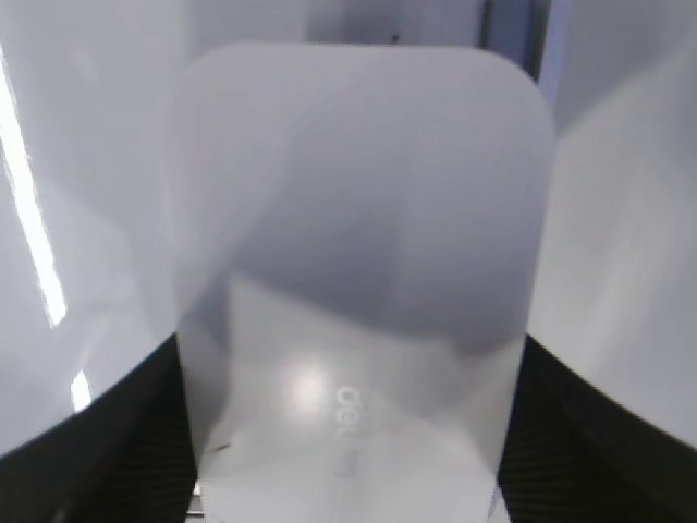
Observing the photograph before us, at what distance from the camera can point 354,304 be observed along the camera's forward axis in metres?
0.091

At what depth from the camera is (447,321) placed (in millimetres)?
92

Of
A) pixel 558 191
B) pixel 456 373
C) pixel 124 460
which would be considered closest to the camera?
pixel 124 460

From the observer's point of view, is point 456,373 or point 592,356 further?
point 592,356

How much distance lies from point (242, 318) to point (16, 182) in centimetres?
9.8

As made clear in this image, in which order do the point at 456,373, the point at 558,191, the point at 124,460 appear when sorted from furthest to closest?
the point at 558,191
the point at 456,373
the point at 124,460

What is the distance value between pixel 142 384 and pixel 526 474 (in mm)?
68

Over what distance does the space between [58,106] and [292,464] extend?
10.7 centimetres

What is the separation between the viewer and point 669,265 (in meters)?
0.161

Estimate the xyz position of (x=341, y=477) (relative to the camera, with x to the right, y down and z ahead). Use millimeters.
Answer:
(-2, 46, 104)

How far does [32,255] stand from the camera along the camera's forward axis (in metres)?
0.161

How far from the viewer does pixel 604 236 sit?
0.157m

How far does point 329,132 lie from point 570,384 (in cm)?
5.7

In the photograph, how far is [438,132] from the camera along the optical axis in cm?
8.2

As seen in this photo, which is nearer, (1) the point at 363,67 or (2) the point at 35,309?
(1) the point at 363,67

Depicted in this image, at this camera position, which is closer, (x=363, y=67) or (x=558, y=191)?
(x=363, y=67)

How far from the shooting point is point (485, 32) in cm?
12.7

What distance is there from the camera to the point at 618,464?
69 mm

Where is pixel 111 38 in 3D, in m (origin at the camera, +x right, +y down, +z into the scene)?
(-0.058, -0.049, 0.131)

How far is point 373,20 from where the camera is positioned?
0.126m

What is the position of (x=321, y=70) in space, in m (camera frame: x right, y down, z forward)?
(-0.004, -0.026, 0.080)

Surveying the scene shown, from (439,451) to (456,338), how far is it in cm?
2.5

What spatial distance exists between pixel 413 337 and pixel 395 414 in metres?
0.017
